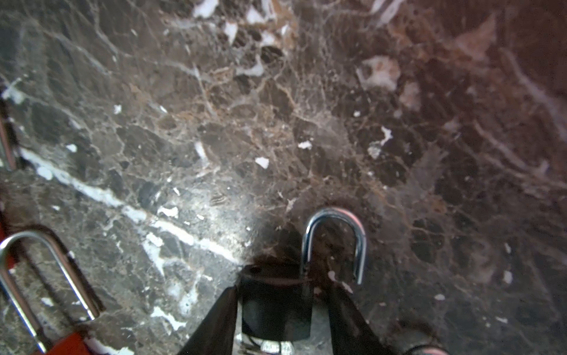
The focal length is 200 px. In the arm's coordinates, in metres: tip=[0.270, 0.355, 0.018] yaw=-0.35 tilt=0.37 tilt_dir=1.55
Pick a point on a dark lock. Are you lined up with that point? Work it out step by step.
Dark lock: pixel (276, 286)
Going straight down, the gripper lands at: (278, 297)
Offset right in the image ≈ 0.000 m
Offset up in the image ≈ 0.011 m
Image right, in the arm's axes = (cos(yaw), sin(yaw)) = (cos(-0.35), sin(-0.35)) = (0.939, -0.343)
Image up, in the arm's axes = (-sin(yaw), cos(yaw)) = (0.343, 0.939)
Move = offset right × image right + offset up × image up = 0.000 × (0.939, -0.343) + 0.011 × (0.343, 0.939) = (0.004, 0.010) m
Goal = tip + move = (0.270, 0.355) + (0.004, 0.010) = (0.274, 0.365) m
Length of the move = √(0.004² + 0.010²) = 0.011 m
Lined up (within 0.02 m)? 0.011 < 0.02, so yes
